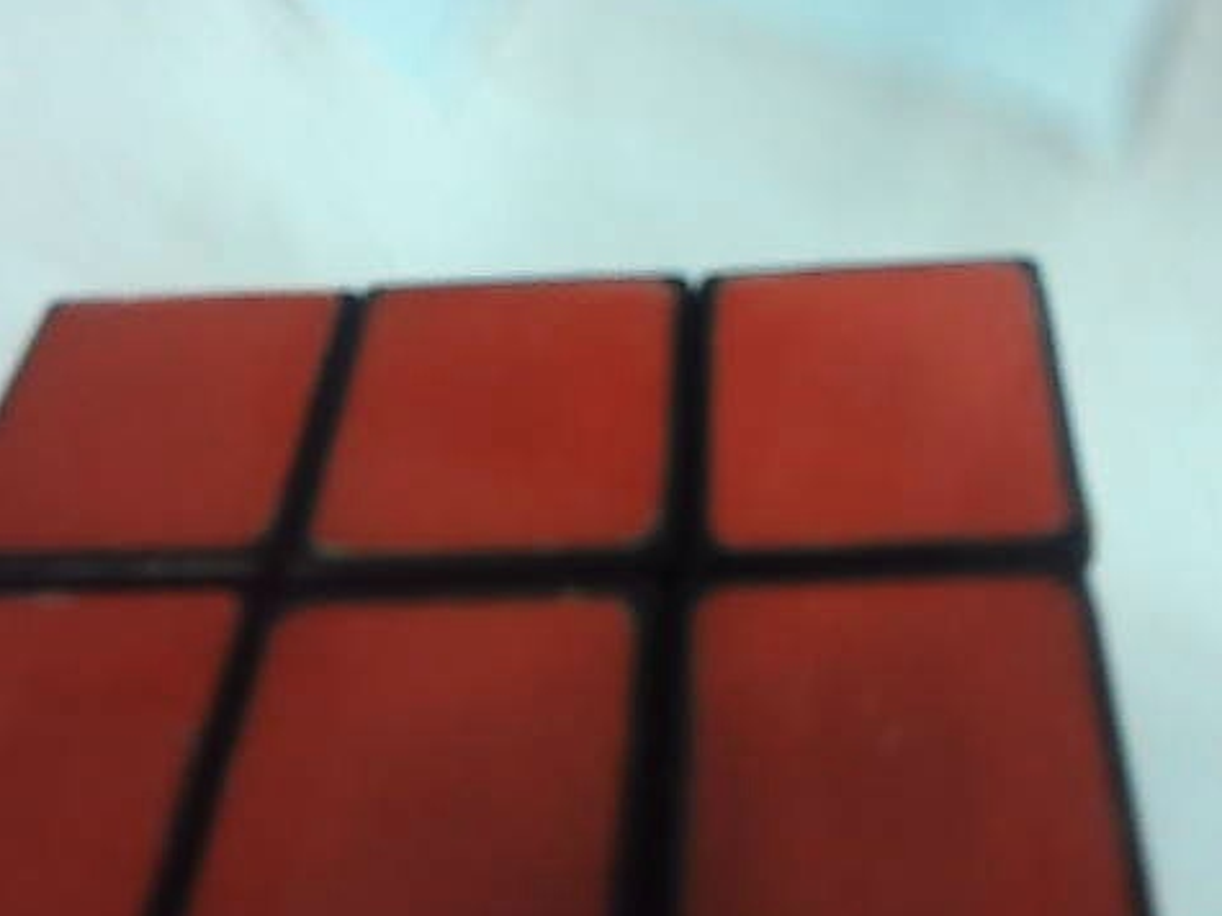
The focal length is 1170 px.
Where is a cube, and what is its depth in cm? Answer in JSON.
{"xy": [508, 639], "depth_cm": 6.2}
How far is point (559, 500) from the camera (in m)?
0.07
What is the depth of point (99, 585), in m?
0.06
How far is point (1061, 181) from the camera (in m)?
0.15
